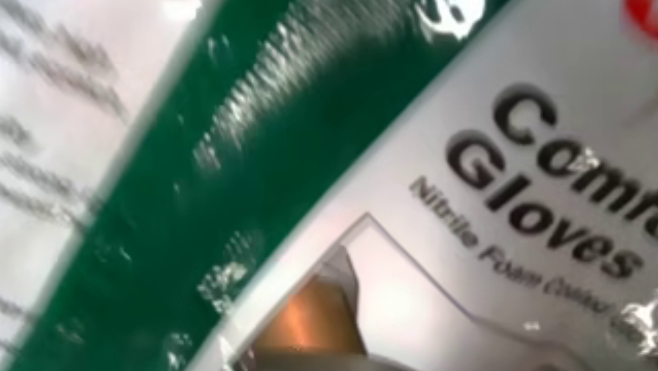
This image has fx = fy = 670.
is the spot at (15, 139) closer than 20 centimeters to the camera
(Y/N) Y
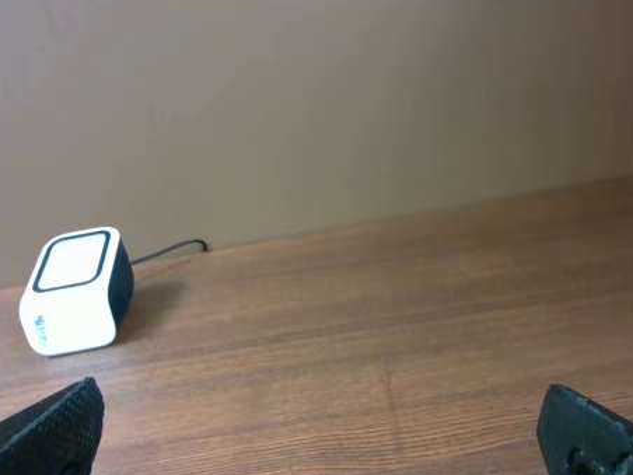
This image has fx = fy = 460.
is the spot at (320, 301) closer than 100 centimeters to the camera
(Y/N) Y
